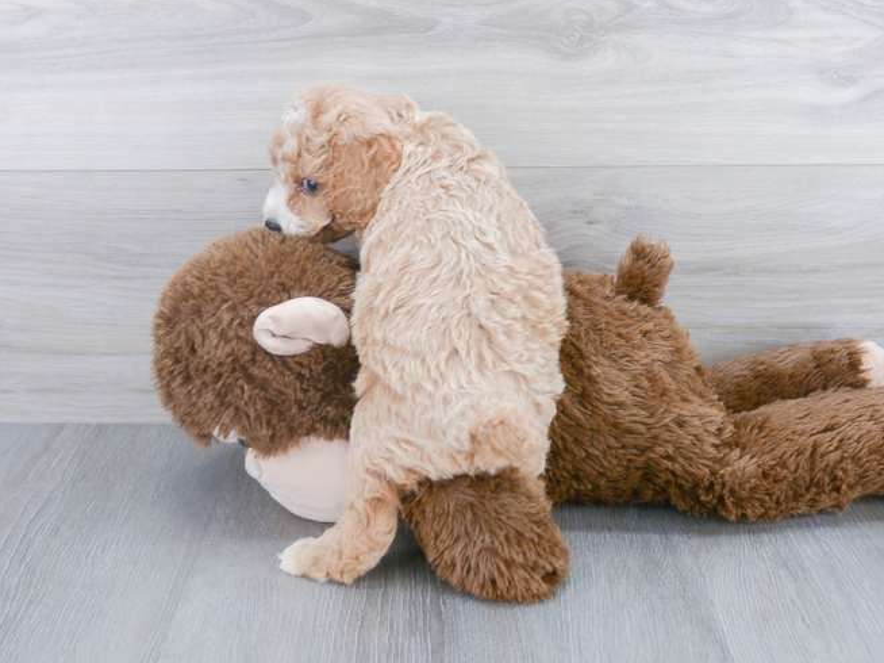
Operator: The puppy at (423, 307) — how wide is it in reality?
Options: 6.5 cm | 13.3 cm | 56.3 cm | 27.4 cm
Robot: 13.3 cm
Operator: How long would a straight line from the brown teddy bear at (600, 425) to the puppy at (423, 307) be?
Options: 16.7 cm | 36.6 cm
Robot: 16.7 cm
